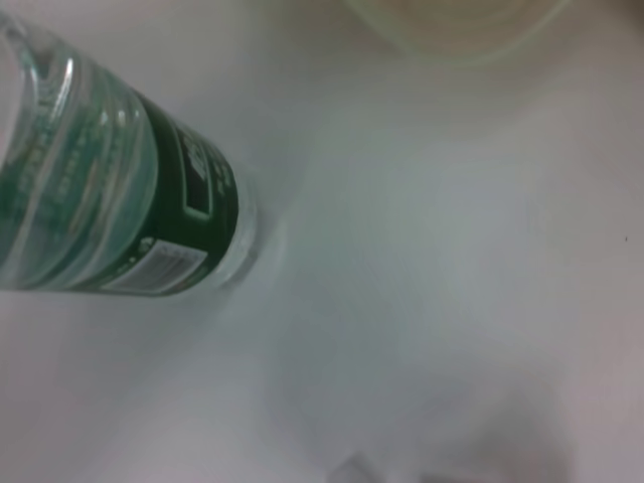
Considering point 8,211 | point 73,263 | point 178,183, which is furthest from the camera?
point 178,183

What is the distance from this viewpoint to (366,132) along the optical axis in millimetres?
223

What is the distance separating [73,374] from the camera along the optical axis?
236 millimetres

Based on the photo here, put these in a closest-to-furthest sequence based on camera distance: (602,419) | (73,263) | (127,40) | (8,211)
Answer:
(8,211)
(73,263)
(602,419)
(127,40)

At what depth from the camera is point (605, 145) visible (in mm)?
204

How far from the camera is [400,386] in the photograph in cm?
20.8

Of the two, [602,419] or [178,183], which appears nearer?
[178,183]

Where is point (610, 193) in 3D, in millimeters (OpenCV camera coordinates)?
(92, -16, 201)

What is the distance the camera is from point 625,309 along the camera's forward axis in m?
0.196

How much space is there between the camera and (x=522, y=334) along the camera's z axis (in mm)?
202

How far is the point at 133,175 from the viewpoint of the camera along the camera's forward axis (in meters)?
0.140

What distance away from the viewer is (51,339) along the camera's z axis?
240 mm

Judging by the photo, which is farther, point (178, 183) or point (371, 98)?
point (371, 98)

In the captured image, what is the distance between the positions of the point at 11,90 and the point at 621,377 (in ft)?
0.604

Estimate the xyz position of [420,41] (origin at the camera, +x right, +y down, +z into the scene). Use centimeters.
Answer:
(3.3, -7.3, 22.3)

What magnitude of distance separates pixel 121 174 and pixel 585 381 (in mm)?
153

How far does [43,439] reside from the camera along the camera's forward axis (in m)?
0.235

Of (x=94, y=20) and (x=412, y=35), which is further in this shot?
(x=94, y=20)

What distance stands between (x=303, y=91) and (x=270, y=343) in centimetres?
9.5

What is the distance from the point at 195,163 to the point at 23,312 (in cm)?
12.2

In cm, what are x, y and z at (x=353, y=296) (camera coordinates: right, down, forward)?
(0.9, 1.9, 21.6)

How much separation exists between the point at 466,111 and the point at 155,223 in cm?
11.9

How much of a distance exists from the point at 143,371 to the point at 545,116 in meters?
0.172
